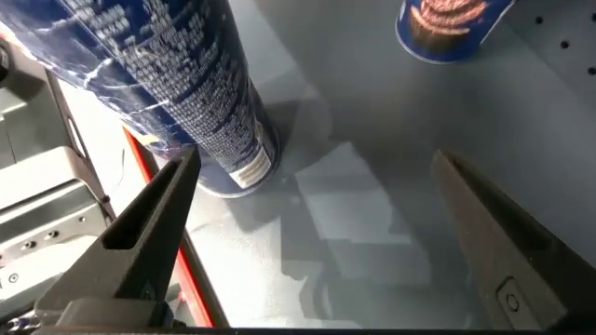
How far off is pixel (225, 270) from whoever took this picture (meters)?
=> About 0.211 meters.
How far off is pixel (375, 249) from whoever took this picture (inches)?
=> I'd say 8.1 inches.
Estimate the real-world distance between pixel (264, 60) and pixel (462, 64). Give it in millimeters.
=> It's about 158 millimeters.
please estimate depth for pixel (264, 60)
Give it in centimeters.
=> The depth is 25.4 centimeters.
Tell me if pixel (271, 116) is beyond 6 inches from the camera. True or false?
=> True
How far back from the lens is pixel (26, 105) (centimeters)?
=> It's 42.9 centimeters away.
